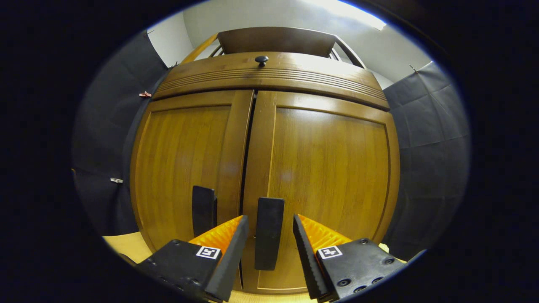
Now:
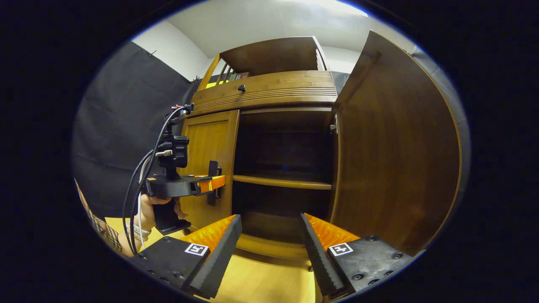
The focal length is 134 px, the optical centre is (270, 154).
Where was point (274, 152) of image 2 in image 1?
hidden
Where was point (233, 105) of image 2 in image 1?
[244, 82]
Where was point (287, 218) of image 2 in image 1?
hidden
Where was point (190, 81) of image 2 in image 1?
[168, 66]
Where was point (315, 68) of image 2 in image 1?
hidden
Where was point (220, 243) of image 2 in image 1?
on the gripper
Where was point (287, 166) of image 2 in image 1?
hidden
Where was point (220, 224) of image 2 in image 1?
on the gripper
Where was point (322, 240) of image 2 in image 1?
on the gripper
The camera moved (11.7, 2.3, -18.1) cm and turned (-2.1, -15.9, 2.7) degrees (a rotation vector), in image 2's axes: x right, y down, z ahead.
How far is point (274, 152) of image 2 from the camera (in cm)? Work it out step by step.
In image 1: hidden, so can't triangulate
Depth ≈ 70.7 cm
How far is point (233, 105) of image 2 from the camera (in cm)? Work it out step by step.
In image 1: (244, 82)
Lens distortion: too large to triangulate
Depth ≈ 38.4 cm
